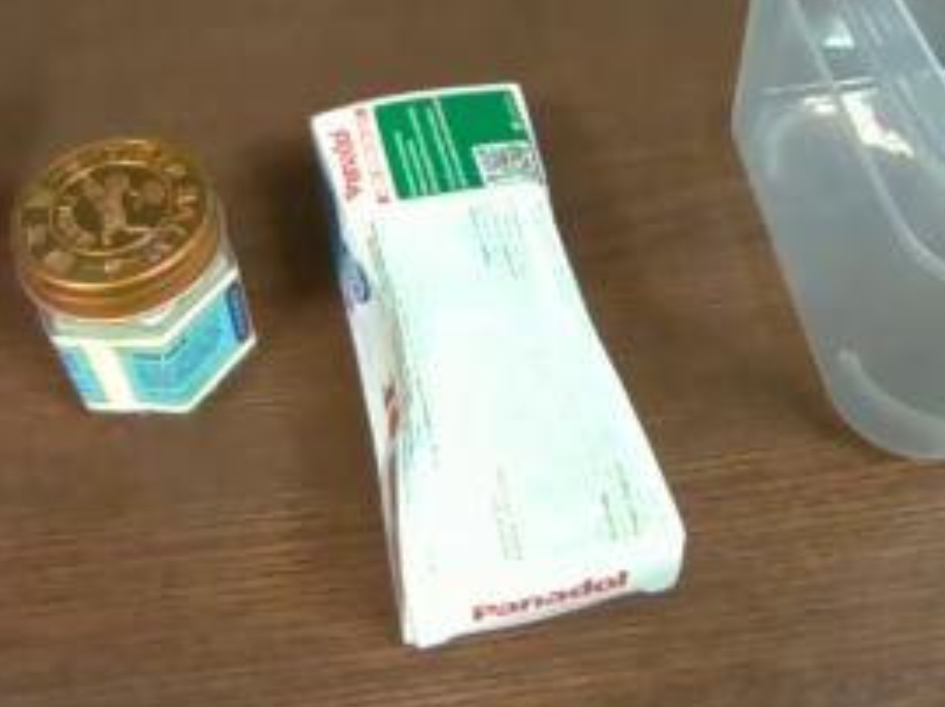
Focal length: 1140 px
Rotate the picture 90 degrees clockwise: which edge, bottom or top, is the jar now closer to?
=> top
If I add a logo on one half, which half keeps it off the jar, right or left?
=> right
